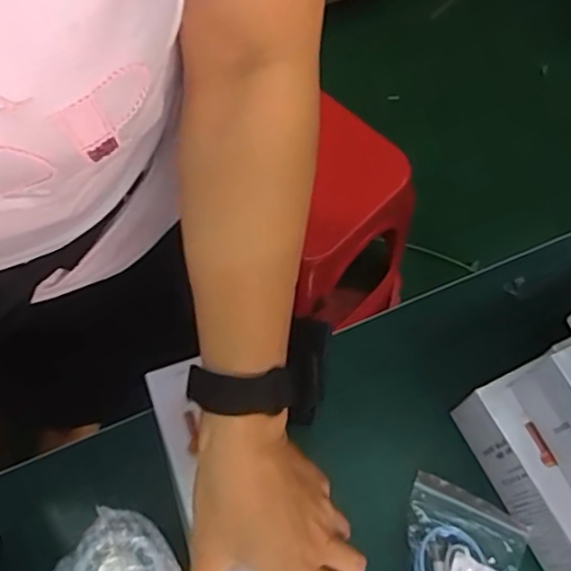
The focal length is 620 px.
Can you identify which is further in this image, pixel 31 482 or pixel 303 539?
pixel 31 482

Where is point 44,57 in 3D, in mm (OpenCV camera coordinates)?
(-70, -66, 178)

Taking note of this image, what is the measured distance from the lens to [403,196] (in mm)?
1043

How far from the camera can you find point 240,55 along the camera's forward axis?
0.311 metres

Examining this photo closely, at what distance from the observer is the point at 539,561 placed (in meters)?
0.473

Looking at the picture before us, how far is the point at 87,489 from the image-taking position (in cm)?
57.0

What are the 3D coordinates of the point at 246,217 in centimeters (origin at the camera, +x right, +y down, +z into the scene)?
(-2.2, -3.8, 34.6)

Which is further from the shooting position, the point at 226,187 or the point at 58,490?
the point at 58,490

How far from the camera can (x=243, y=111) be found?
1.067 feet

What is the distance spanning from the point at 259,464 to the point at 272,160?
17.5 centimetres

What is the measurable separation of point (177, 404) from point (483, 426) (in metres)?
0.226

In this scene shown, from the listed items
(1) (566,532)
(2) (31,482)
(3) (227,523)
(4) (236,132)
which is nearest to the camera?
(4) (236,132)

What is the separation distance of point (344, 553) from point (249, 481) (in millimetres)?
85

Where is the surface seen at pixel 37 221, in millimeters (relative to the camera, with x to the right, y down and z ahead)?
(-129, -33, 320)

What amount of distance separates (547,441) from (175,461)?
26.0cm

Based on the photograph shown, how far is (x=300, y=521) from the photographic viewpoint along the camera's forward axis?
375mm

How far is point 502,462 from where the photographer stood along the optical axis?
1.526ft

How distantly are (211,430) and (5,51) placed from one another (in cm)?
25.2

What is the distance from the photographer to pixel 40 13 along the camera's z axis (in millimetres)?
168

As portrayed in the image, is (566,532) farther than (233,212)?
Yes

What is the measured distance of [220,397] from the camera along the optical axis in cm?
37.4

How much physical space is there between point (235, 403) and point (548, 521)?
0.777 ft

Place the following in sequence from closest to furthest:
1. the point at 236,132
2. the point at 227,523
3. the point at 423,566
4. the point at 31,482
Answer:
the point at 236,132, the point at 227,523, the point at 423,566, the point at 31,482
